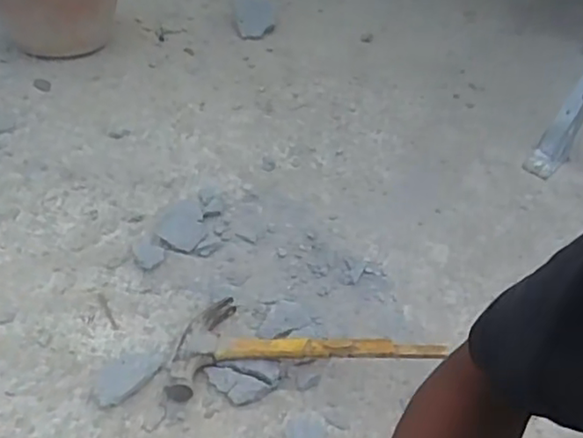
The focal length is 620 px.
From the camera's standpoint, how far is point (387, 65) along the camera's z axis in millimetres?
1219

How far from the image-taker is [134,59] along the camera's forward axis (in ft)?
3.941

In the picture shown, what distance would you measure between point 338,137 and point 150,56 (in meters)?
0.429

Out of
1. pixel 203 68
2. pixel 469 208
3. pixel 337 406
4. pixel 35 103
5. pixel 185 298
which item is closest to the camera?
pixel 337 406

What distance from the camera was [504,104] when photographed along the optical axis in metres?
1.178

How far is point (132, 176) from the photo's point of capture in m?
0.962

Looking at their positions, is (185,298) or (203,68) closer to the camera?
(185,298)

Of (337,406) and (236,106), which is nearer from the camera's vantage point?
(337,406)

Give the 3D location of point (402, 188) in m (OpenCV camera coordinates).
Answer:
(0.175, -0.048, 0.965)

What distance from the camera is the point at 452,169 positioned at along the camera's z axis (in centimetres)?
100.1

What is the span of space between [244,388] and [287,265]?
0.191 meters

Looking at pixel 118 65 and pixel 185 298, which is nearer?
pixel 185 298

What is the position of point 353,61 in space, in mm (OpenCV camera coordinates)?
(126, -318, 1226)

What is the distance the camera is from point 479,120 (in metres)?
1.114

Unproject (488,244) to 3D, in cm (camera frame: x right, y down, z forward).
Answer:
(29.2, 3.9, 89.6)

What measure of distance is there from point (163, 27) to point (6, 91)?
13.64 inches

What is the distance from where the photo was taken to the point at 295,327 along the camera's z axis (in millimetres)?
765

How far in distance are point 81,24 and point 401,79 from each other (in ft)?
1.956

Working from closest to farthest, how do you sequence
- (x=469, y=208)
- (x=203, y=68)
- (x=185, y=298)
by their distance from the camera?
(x=185, y=298) < (x=469, y=208) < (x=203, y=68)

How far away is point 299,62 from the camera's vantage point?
3.986ft

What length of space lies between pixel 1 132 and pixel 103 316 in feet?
1.354

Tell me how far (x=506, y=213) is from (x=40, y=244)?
0.678 m

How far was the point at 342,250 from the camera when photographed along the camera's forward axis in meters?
0.864
